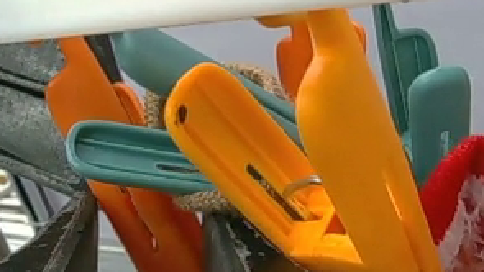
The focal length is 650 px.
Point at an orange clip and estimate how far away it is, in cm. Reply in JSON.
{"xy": [159, 235], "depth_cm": 14.7}
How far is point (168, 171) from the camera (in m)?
0.13
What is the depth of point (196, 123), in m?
0.11
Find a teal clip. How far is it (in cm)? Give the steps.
Location: (109, 153)
Edges: (135, 188), (145, 128)
Size in pixels = sqrt((145 - 135)^2 + (188 - 128)^2) = 61 px
Physical size: about 1.3 cm
Depth = focal length * physical size / size in pixels = 650 * 1.3 / 61 = 13.9 cm
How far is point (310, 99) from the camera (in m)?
0.10
